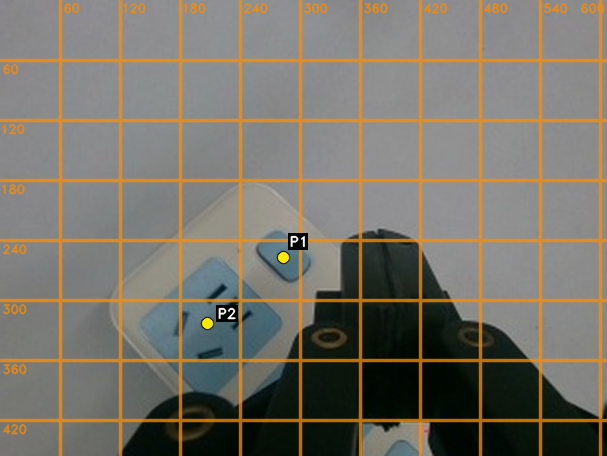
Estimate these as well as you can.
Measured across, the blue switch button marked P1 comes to 12 millimetres.
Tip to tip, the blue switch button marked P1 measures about 19 millimetres.
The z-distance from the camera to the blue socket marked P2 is 139 millimetres.
